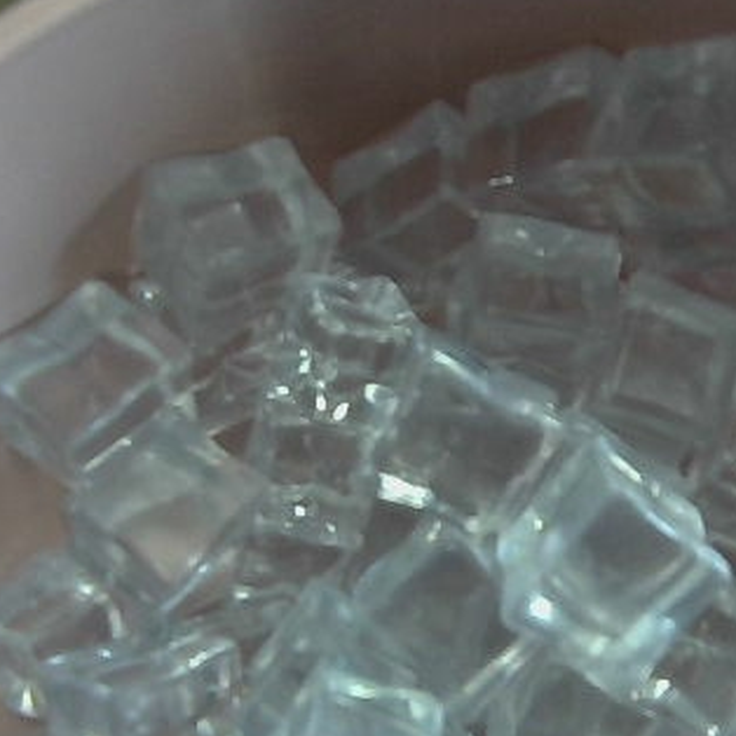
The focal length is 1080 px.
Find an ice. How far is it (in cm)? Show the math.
Position in the image: (94, 364)
Edge pixels: (0, 435), (156, 322)
Size in pixels = √((156 - 0)² + (435 - 322)²) = 193 px
Actual size ≈ 2.9 cm
Depth = focal length · actual size / size in pixels = 1080 · 2.9 / 193 = 16.2 cm
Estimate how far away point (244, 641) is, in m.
0.168
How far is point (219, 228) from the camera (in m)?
0.165
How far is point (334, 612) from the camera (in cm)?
16.5
